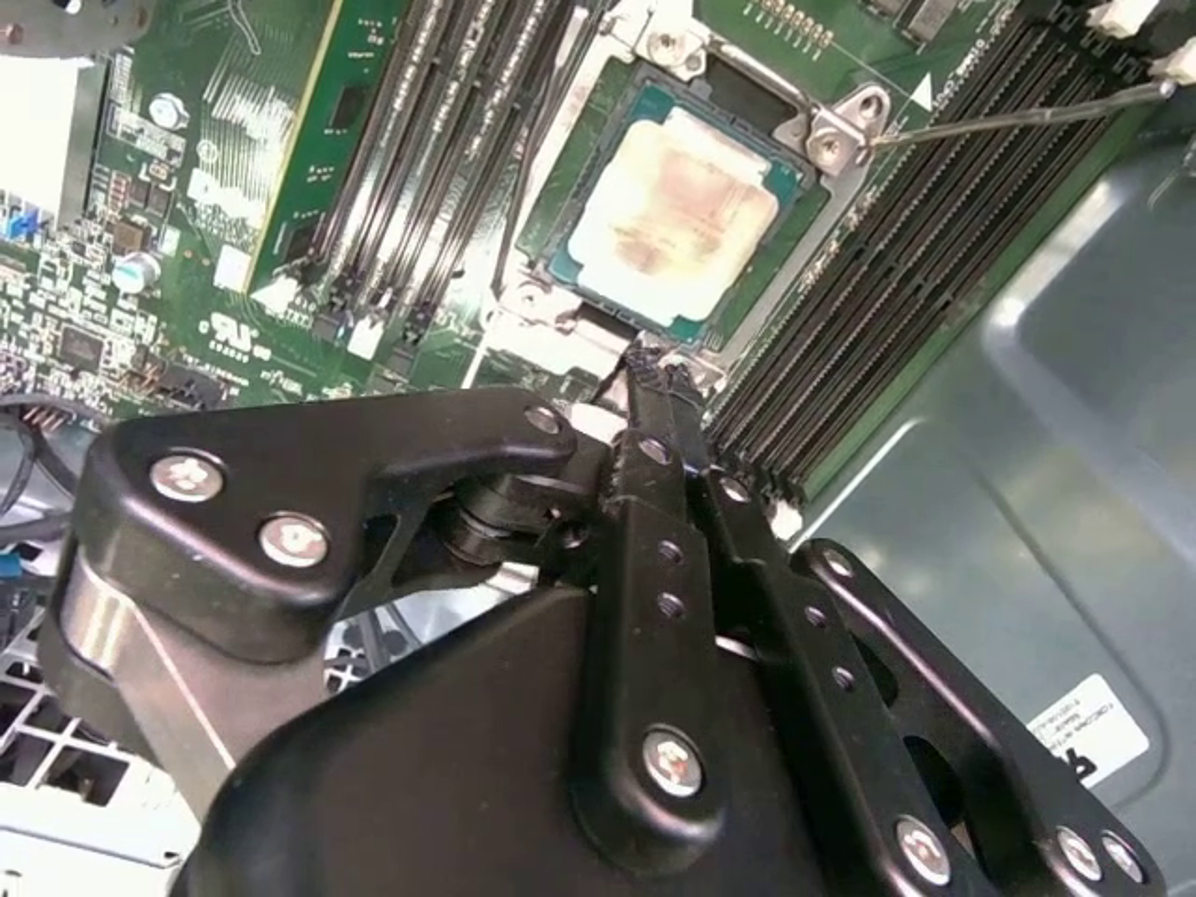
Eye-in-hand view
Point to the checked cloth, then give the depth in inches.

checked cloth not found

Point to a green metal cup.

not in frame

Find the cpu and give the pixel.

(668, 210)

